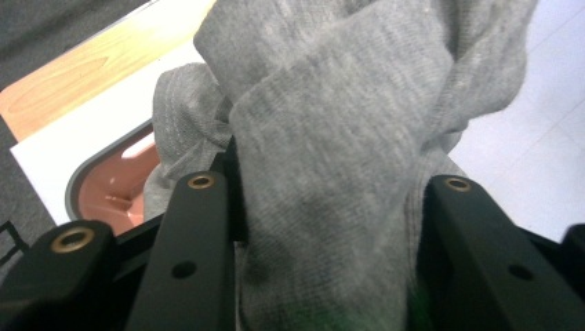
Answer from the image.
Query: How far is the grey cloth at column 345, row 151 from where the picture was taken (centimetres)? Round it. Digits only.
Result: 7
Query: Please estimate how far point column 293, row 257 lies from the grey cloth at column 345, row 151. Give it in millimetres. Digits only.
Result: 29
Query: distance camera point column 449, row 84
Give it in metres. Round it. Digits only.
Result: 0.08
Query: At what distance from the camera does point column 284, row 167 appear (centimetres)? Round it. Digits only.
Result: 8
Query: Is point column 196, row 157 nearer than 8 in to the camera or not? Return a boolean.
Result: true
